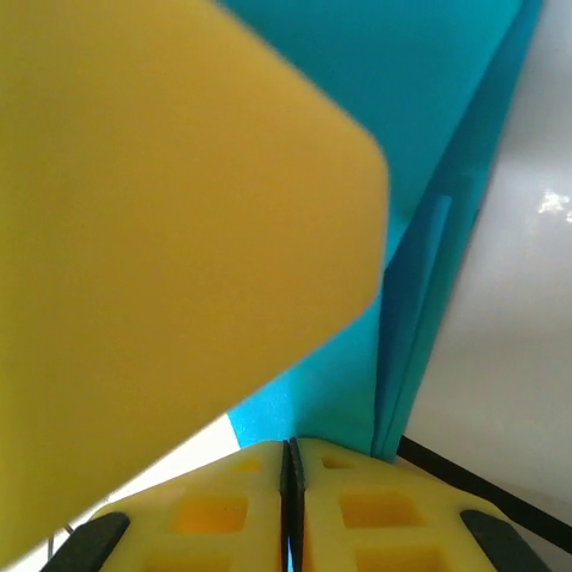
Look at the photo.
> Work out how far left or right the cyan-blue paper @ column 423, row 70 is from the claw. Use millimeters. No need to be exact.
right 17 millimetres
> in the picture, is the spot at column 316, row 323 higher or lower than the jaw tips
higher
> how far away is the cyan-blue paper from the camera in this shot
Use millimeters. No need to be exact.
63 millimetres
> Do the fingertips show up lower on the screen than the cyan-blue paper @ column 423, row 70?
yes
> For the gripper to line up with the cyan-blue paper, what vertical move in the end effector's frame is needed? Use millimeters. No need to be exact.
up 71 millimetres
